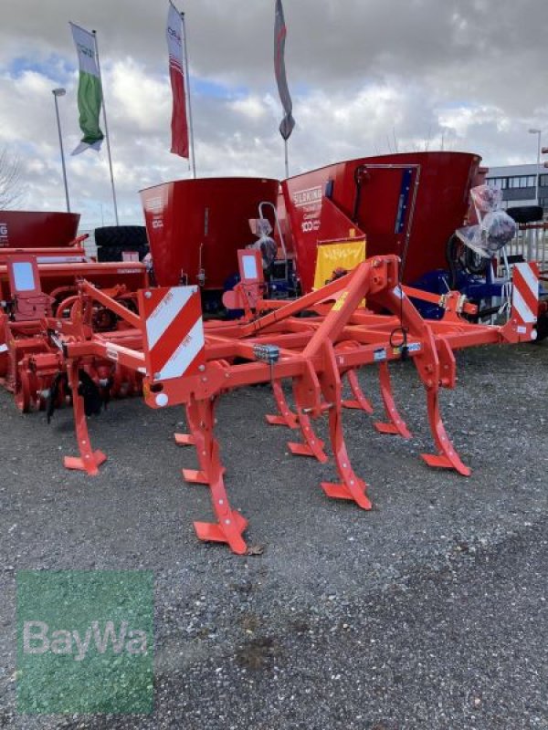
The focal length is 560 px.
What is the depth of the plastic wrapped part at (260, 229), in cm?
755.1
